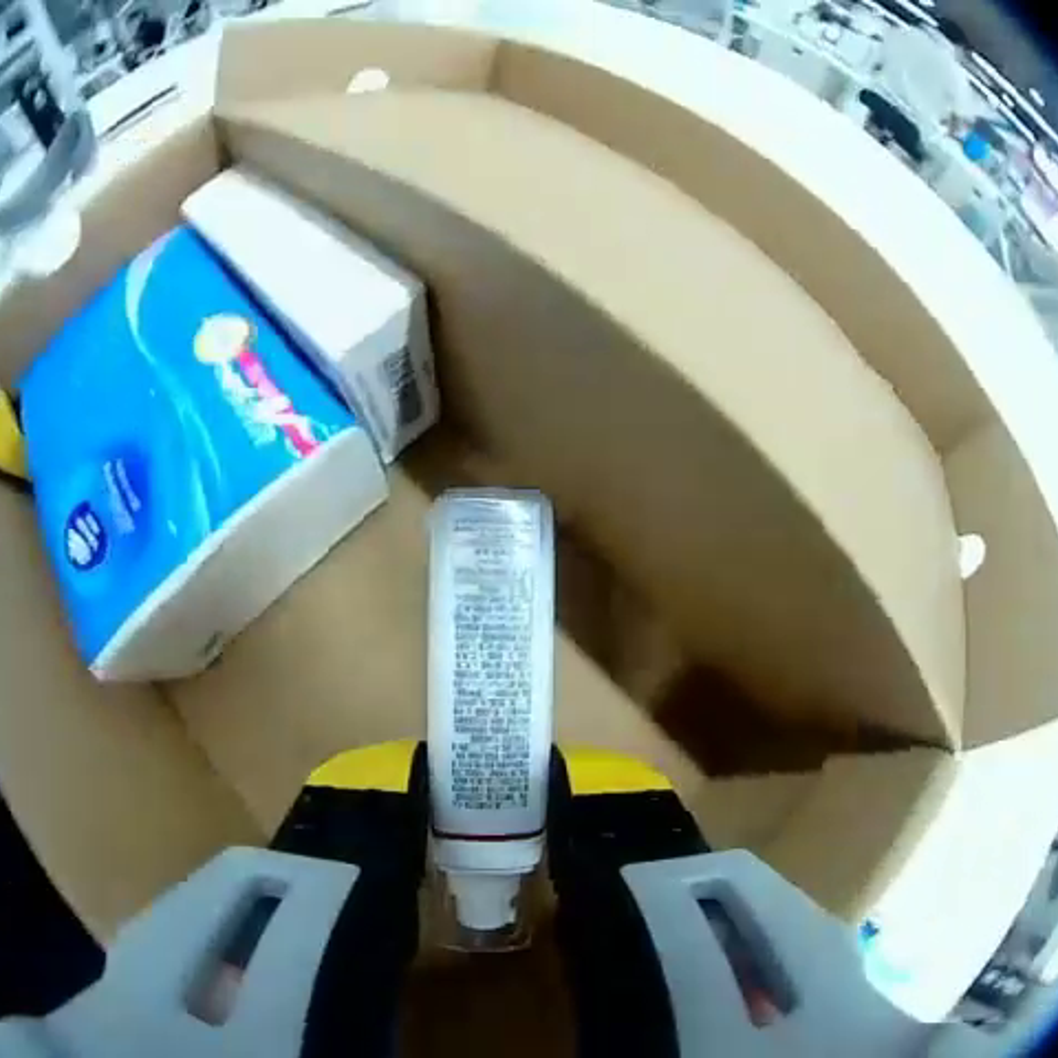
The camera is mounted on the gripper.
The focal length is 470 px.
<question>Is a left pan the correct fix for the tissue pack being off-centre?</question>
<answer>yes</answer>
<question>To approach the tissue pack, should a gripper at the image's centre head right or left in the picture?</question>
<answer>left</answer>
